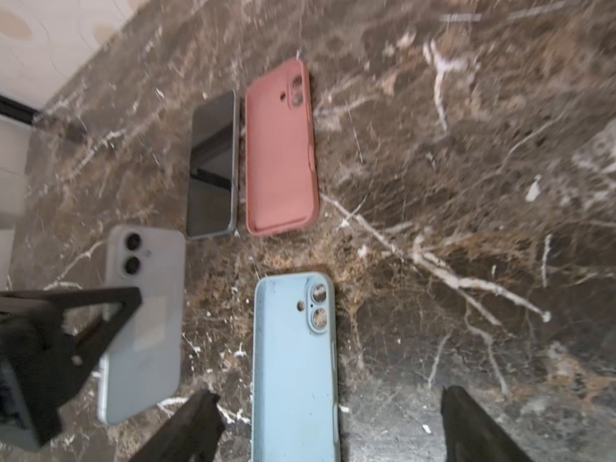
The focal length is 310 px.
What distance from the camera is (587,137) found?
0.531 ft

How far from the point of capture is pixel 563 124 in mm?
169

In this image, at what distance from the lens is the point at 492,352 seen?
0.558 ft

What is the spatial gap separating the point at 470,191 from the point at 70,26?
746 millimetres

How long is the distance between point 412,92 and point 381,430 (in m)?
0.224

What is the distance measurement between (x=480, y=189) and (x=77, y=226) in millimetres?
562

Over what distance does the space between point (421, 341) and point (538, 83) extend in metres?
0.168

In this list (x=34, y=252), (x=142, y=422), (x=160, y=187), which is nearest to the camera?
(x=142, y=422)

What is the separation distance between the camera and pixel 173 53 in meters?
0.435

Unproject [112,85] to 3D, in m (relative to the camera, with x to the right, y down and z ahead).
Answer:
(-0.320, -0.224, 0.525)

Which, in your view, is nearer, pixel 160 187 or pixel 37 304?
pixel 37 304

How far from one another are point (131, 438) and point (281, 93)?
36.9 centimetres

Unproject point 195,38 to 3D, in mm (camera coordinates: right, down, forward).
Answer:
(-147, -236, 410)

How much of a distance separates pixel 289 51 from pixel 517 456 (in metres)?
0.332

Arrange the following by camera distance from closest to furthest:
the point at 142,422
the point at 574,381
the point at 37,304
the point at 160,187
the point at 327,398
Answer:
the point at 574,381 < the point at 37,304 < the point at 327,398 < the point at 142,422 < the point at 160,187

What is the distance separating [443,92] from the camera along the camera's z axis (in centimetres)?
21.3

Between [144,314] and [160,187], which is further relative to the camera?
[160,187]

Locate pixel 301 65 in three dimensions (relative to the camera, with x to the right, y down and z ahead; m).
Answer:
(-0.005, -0.143, 0.282)

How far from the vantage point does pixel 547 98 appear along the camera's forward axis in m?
0.176

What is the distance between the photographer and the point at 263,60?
0.329 metres

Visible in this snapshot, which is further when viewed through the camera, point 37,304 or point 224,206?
point 224,206

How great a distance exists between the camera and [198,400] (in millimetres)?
87

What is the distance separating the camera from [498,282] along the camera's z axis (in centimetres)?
17.4
